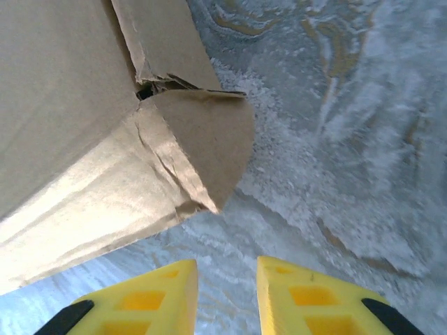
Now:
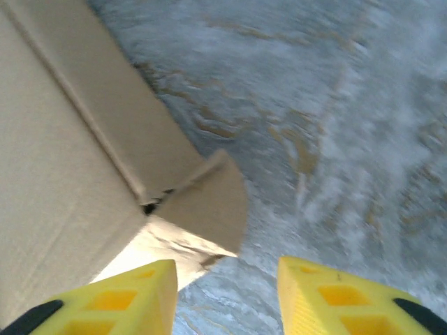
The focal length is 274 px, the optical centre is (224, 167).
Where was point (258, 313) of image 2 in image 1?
[243, 256]
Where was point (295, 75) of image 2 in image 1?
out of view
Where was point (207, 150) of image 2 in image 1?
[222, 51]
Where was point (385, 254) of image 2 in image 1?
[421, 182]
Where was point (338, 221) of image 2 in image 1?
[368, 139]
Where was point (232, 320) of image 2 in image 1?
[210, 264]
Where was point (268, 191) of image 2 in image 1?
[287, 101]
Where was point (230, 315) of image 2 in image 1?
[208, 258]
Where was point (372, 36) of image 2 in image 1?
out of view
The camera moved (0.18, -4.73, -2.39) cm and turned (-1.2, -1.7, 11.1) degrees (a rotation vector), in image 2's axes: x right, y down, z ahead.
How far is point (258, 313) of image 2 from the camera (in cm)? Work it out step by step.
Same point in image 1: (243, 256)
Lens distortion: small
Corrected for the turn = (243, 256) rotated by (1.2, 1.7, -11.1) degrees = (267, 244)
Shift in y = 244 - 313 = -69 px
Pixels from centre = 244 - 167 = 77 px
Depth = (focal length × move down - pixels from centre × move ahead) / shift = (274 × (-4.73) - 77 × (-2.39)) / (-69) = (-1296.02 - (-184.03)) / (-69) = -1111.99 / (-69) = 16.1 cm
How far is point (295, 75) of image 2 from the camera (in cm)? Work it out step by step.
Same point in image 1: out of view, so can't triangulate
Estimated depth ≈ 11.9 cm
